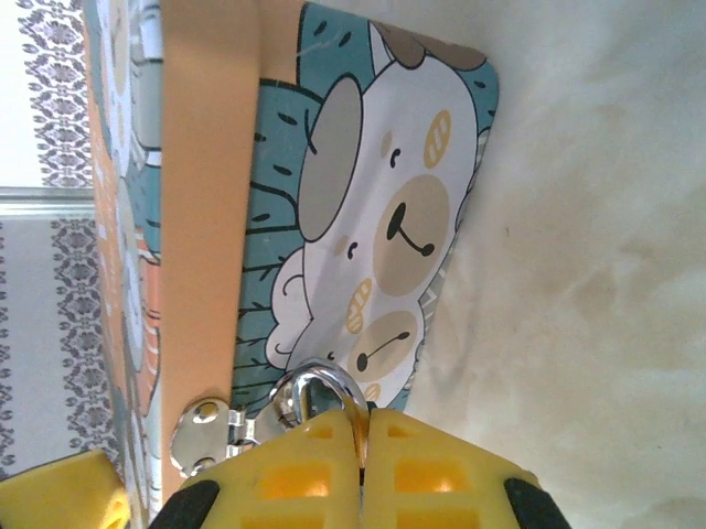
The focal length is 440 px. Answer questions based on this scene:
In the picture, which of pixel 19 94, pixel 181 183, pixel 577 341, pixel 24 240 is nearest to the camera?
pixel 181 183

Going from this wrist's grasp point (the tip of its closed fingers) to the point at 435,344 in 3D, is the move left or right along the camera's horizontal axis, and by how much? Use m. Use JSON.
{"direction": "right", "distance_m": 0.022}

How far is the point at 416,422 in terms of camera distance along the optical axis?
8.4 cm

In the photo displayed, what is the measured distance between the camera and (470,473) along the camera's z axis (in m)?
0.066

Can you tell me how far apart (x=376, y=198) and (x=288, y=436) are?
4.8 centimetres

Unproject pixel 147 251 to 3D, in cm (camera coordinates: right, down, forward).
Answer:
(-3.3, -0.3, 6.9)

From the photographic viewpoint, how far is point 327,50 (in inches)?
2.62

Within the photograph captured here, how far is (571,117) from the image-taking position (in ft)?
0.276

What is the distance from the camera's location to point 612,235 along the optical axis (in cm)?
8.0

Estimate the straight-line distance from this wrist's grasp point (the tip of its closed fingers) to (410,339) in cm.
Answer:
3.4

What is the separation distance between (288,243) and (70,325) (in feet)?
2.475

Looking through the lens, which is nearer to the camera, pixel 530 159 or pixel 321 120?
pixel 321 120

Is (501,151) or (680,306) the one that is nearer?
(680,306)

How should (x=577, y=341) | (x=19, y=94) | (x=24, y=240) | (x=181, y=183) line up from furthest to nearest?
(x=24, y=240), (x=19, y=94), (x=577, y=341), (x=181, y=183)

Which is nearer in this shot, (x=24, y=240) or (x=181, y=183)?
(x=181, y=183)

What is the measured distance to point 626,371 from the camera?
0.080 metres

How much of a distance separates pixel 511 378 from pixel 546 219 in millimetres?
38

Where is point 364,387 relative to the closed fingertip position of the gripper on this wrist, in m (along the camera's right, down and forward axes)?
(0.002, -0.004, 0.021)

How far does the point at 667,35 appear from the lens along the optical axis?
2.76 inches

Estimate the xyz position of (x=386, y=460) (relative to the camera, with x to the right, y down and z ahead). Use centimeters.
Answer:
(0.5, 3.1, 7.0)

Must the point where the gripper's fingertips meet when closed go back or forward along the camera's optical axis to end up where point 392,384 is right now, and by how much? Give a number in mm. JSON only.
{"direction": "forward", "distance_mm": 30}

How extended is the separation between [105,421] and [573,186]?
75.3 cm

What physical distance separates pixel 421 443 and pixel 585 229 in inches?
2.02

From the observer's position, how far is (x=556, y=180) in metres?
0.088

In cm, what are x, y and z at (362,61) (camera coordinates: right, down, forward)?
(0.2, -3.4, 7.1)

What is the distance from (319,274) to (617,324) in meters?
0.057

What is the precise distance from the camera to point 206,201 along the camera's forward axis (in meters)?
0.067
